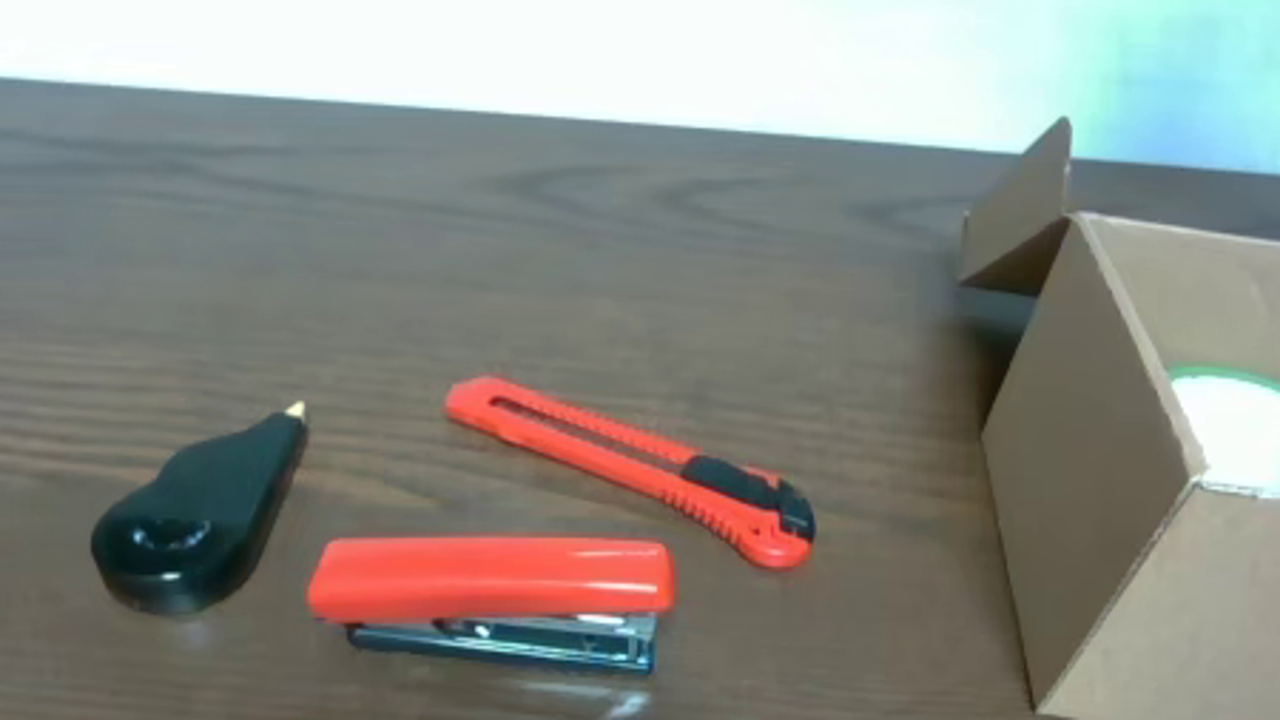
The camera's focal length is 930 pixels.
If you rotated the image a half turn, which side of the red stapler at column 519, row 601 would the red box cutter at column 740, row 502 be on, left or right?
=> Left.
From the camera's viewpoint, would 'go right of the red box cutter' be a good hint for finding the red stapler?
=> No.
